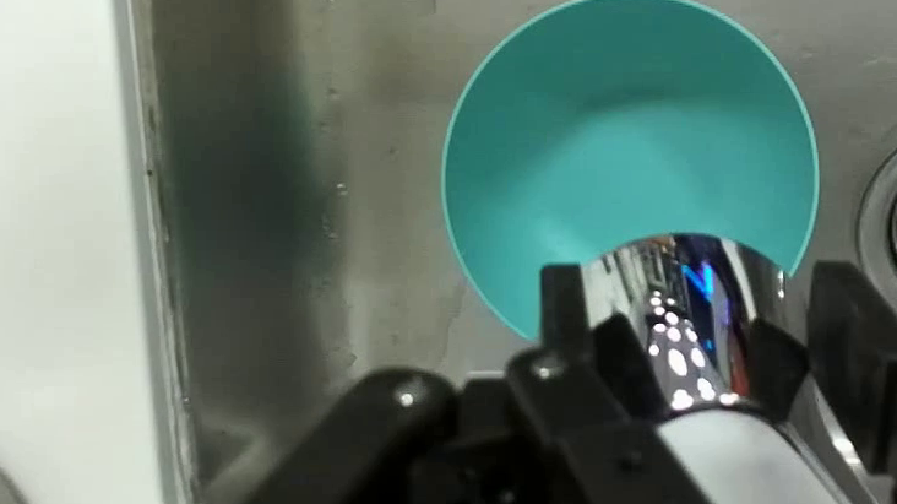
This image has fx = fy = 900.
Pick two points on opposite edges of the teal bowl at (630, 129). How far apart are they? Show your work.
Real span ≈ 16.6 cm
Edges: (443, 196), (803, 105)
Apparent span = √((803 − 443)² + (196 − 105)²) = 371 px
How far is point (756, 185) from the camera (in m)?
0.436
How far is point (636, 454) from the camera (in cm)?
9.8
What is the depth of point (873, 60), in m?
0.441
